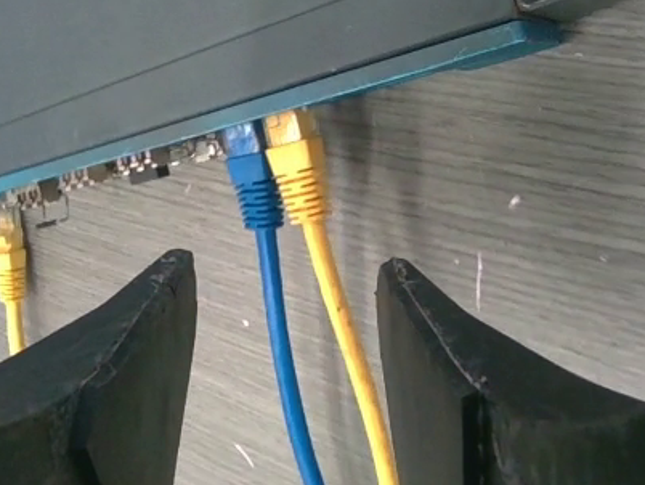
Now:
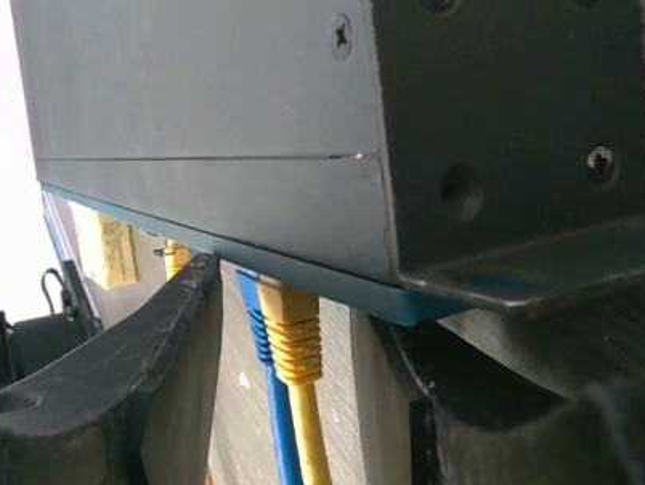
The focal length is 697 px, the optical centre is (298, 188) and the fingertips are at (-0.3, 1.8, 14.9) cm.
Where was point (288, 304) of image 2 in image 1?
[311, 148]
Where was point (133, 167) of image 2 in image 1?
[75, 106]
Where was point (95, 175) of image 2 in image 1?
out of view
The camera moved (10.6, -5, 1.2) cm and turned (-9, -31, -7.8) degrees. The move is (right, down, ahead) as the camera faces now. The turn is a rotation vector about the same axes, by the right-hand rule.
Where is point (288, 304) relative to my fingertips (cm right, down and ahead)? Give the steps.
Match in image 1: (311, 148)
Lens distortion: small
Without the rotation = (311, 148) rotated by (9, 31, 7.8) degrees = (756, 48)
Shift in x = 756 - 288 = 468 px
Pixels from centre = 756 - 298 = 458 px
Depth = (focal length · move right - pixels from centre · move ahead) / shift = (697 · 10.6 - 458 · 1.2) / 468 = (7388.2 - 549.6) / 468 = 6838.6 / 468 = 14.6 cm
Right of the camera = (x - centre x) · depth / focal length = (288 - 298) · 14.6 / 697 = -0.2 cm
Down from the camera = (y - centre y) · depth / focal length = (304 - 188) · 14.6 / 697 = 2.4 cm
Offset = (right, down, depth) - fingertips = (-0.2, 2.4, 14.6) - (-0.3, 1.8, 14.9) = (0.1, 0.6, -0.3) cm
Between the fingers? yes
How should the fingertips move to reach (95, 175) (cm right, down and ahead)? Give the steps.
Match in image 1: out of view, so can't triangulate
Depth ≈ 24.9 cm
Right of the camera = (x - centre x) · depth / focal length = (95 - 298) · 24.9 / 697 = -7.3 cm
Down from the camera = (y - centre y) · depth / focal length = (175 - 188) · 24.9 / 697 = -0.5 cm
Offset = (right, down, depth) - fingertips = (-7.3, -0.5, 24.9) - (-0.3, 1.8, 14.9) = (-7.0, -2.3, 10.0) cm
Between the fingers? no
